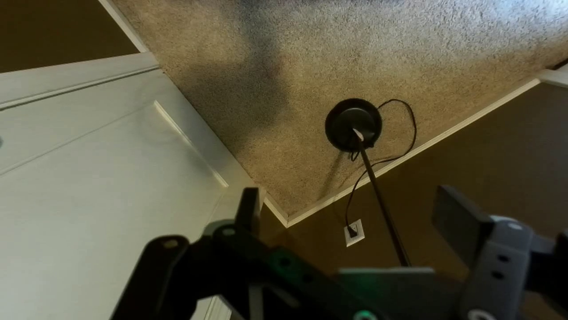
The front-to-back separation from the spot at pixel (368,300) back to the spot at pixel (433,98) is 107 centimetres.
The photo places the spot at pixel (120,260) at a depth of 62 centimetres.
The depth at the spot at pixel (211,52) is 114 centimetres.
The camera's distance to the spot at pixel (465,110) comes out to 116 centimetres.
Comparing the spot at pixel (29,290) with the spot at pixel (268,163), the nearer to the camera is the spot at pixel (29,290).
